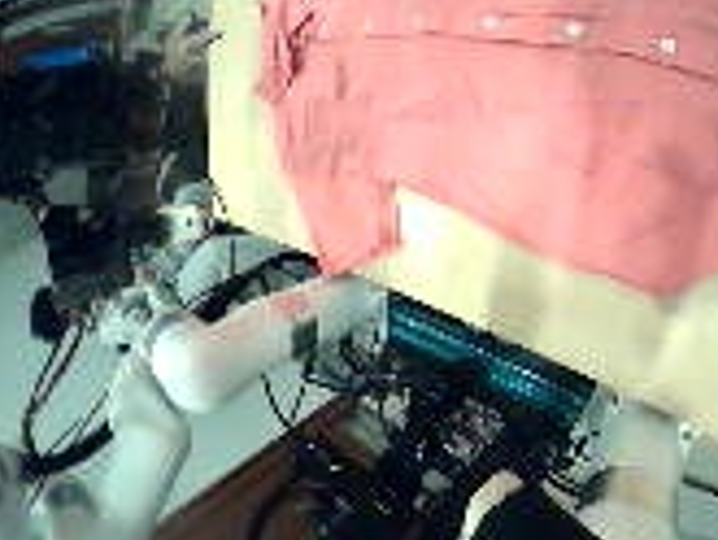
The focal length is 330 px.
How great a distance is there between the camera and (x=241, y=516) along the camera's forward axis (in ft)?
3.990

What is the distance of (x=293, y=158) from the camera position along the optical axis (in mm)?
506

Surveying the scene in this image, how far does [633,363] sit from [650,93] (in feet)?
0.785

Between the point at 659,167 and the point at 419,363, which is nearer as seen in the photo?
the point at 659,167

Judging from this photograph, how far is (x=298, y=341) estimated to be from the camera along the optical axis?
423mm

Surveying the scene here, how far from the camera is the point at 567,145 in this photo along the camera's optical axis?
0.786ft

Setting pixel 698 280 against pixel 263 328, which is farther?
pixel 263 328

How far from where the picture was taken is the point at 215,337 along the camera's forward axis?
14.18 inches

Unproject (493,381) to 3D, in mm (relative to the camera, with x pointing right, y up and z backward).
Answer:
(182, -149, -403)

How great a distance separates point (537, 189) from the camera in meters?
0.269

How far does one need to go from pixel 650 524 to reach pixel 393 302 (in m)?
0.422

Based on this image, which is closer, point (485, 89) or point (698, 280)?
point (698, 280)

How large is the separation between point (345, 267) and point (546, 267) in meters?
0.280

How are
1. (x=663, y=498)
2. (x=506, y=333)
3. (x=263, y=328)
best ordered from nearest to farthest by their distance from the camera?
(x=663, y=498) → (x=506, y=333) → (x=263, y=328)

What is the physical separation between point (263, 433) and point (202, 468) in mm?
375

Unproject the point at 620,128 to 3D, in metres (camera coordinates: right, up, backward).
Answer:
(0.198, 0.125, -0.204)

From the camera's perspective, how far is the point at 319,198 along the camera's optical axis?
48.6 cm

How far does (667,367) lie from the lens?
0.203 m

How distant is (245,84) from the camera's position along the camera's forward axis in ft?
1.801

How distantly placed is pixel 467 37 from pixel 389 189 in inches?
7.34

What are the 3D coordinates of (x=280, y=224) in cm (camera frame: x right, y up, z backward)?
(-13.6, 8.1, -58.0)

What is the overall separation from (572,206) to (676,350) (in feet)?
0.533

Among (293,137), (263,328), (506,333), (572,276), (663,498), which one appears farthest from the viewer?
(293,137)
